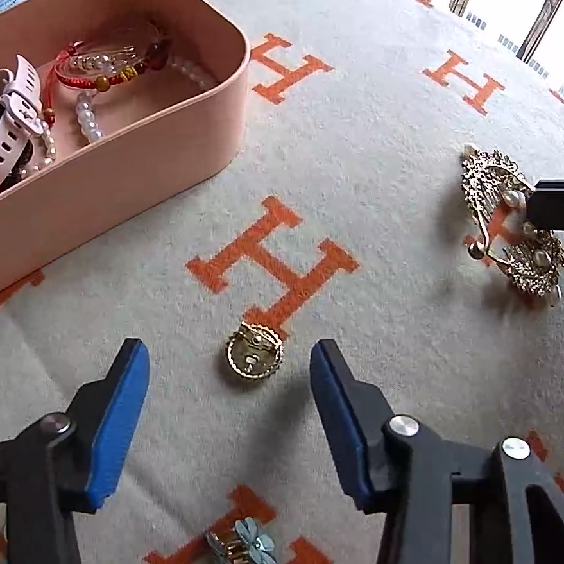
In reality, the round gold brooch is 1.9 cm wide.
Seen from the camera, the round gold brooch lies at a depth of 12.7 cm.
